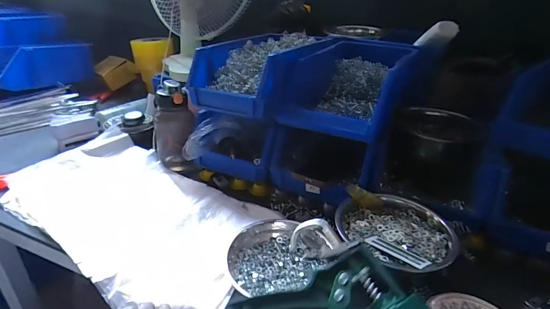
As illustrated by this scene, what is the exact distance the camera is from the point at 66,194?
0.681m

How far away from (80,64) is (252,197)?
102.2 centimetres

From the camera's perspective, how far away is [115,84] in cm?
126.2

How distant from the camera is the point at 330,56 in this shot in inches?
30.85

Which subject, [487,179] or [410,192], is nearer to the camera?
[487,179]

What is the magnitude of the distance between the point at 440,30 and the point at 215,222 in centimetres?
65.8

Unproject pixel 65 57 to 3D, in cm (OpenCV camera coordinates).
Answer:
(-79.4, -36.9, 120.7)

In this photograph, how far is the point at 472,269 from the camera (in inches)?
21.69

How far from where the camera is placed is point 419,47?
791 millimetres

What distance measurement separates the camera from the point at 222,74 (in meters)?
0.705

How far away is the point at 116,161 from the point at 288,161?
422mm

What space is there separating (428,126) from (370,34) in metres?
0.344

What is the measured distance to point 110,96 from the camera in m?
1.240

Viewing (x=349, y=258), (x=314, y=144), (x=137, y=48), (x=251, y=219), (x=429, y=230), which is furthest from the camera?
(x=137, y=48)

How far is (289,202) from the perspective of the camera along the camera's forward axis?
68.5 cm

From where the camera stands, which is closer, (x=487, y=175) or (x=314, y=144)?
(x=487, y=175)

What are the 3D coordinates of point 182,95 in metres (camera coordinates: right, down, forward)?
(-0.214, -0.137, 0.738)

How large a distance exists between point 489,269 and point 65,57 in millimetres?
1452

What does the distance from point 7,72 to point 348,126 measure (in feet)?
3.731

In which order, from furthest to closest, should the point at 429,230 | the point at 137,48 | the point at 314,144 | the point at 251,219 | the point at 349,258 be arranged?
1. the point at 137,48
2. the point at 314,144
3. the point at 251,219
4. the point at 429,230
5. the point at 349,258

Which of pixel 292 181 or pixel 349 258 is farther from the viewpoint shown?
pixel 292 181

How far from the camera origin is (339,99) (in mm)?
778

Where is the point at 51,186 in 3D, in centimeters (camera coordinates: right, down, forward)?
(-48.4, 6.8, 69.1)
